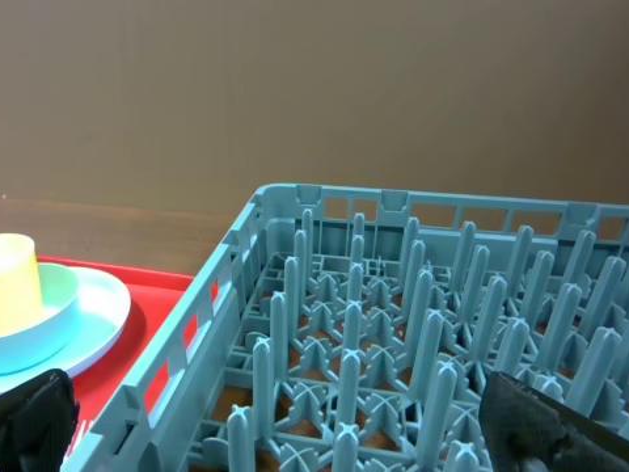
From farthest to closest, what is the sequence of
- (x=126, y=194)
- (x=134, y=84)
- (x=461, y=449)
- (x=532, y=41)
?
(x=126, y=194) > (x=134, y=84) > (x=532, y=41) > (x=461, y=449)

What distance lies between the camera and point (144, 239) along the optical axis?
1.857 feet

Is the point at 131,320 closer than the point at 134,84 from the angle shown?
Yes

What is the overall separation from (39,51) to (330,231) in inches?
19.83

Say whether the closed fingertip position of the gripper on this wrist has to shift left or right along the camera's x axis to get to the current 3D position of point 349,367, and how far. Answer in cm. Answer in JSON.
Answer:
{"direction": "right", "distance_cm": 2.8}

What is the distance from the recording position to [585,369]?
0.947 ft

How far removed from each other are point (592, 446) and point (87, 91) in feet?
2.294

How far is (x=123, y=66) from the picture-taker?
0.578 metres

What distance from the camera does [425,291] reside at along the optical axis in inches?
13.24

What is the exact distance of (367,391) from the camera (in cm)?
32.4

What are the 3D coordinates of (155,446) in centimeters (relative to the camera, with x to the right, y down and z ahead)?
(-8.6, 11.3, 22.1)

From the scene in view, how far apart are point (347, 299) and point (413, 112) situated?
278 mm

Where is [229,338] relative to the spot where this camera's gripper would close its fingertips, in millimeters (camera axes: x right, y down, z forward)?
(-62, 51, 256)

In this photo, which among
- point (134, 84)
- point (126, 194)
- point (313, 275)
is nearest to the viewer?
point (313, 275)

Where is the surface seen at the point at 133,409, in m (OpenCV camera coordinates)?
(-0.090, 0.087, 0.204)

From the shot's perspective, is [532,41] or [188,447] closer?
[188,447]

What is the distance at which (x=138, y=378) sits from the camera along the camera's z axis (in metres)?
0.206

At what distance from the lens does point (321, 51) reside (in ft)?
1.781

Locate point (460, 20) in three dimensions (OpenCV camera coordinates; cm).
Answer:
(17.1, -25.3, 51.2)

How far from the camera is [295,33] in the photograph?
1.763ft

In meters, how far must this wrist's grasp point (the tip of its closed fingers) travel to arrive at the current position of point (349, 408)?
0.189

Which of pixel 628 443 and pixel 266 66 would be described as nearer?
pixel 628 443

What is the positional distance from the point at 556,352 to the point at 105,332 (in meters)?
0.380

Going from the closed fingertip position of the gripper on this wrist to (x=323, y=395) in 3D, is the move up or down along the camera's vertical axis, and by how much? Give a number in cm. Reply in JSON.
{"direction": "down", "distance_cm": 8.3}

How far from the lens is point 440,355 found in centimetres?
36.4

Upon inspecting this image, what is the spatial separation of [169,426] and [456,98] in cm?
49.5

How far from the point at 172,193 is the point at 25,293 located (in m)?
0.344
